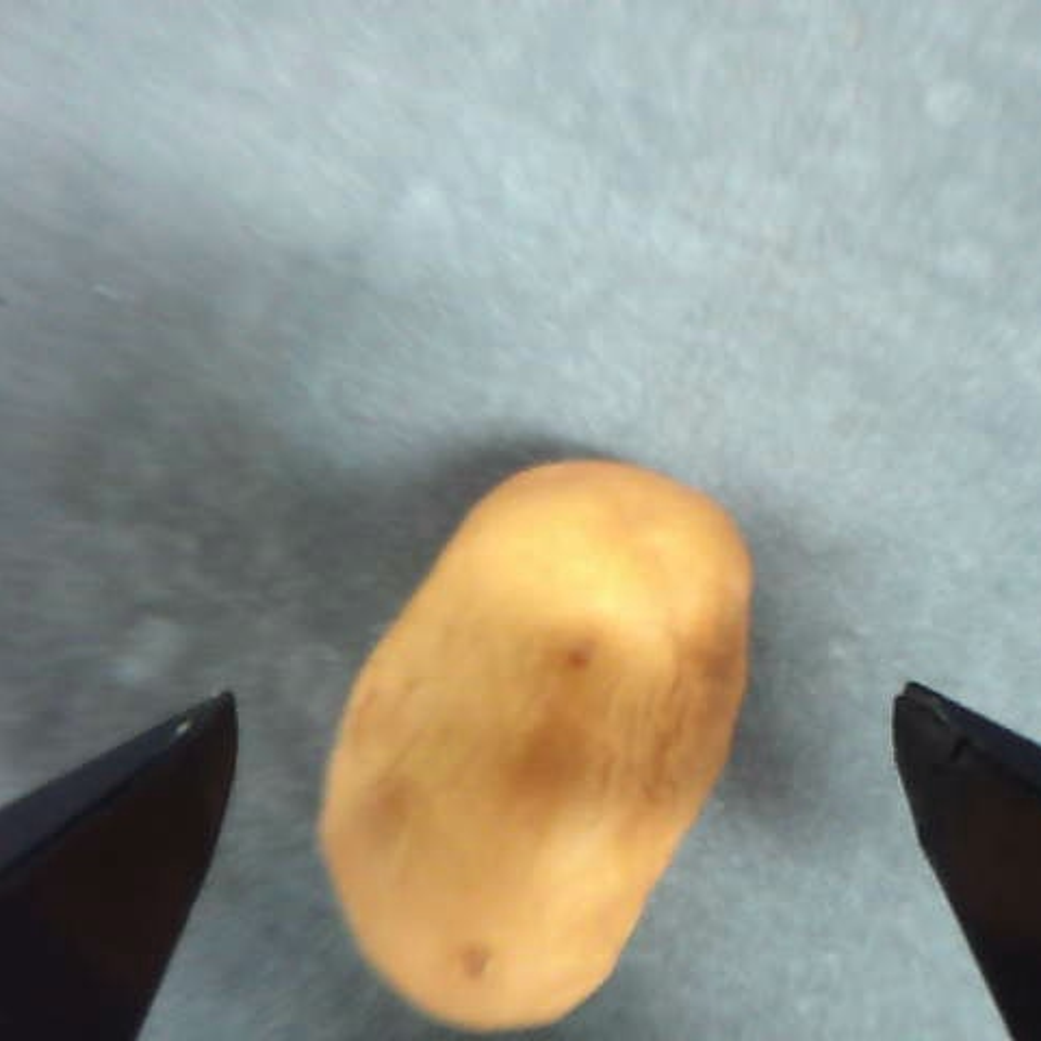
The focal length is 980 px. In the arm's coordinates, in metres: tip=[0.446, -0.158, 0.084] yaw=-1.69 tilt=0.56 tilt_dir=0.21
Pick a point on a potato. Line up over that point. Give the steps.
Potato: pixel (541, 740)
Where the gripper would land: (580, 719)
Offset right in the image: about -0.006 m
Offset up in the image: about -0.003 m
Image right, in the arm's axes = (cos(yaw), sin(yaw)) = (cos(-1.69), sin(-1.69)) = (-0.119, -0.993)
Image up, in the arm's axes = (-sin(yaw), cos(yaw)) = (0.993, -0.119)
Move = offset right * image right + offset up * image up = -0.006 * (-0.119, -0.993) + (-0.003) * (0.993, -0.119) = (-0.002, 0.006) m
Target = tip + move = (0.446, -0.158) + (-0.002, 0.006) = (0.444, -0.152) m
Length of the move = sqrt((-0.002)^2 + 0.006^2) = 0.006 m
Lined up to begin with (within 0.02 m)? 0.006 < 0.02, so yes
